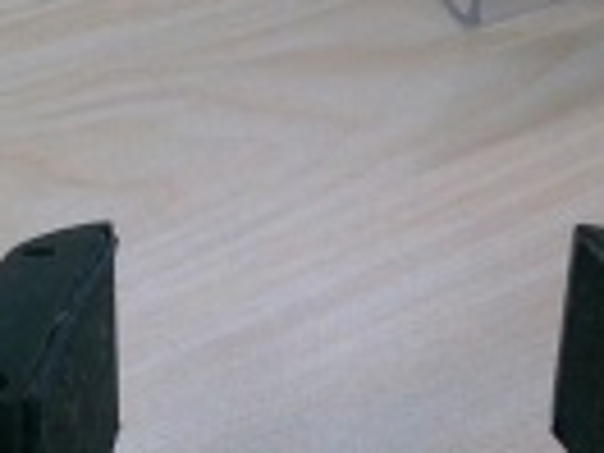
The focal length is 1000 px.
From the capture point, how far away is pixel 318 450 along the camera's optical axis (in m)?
0.163

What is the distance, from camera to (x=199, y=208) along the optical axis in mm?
192

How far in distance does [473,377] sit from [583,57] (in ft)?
0.282

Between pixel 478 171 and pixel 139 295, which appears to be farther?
pixel 478 171

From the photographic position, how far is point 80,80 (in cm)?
21.2

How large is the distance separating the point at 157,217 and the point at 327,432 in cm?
5.4

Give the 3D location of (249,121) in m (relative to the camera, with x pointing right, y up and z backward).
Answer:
(-0.011, 0.021, -0.206)

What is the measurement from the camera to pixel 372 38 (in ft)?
0.730

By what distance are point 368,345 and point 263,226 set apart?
0.032 m

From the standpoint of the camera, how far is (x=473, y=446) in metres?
0.165

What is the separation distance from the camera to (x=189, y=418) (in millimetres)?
165

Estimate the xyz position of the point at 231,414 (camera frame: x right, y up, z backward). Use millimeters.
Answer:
(-12, -32, -166)

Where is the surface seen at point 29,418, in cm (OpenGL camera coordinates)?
(-2.1, -1.5, -7.6)

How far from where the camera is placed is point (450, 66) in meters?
0.218

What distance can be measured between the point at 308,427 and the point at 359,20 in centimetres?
10.0

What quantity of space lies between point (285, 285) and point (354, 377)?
0.022 metres

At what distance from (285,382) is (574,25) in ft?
0.365

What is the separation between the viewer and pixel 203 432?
164mm

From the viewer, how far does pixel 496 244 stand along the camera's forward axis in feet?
0.622
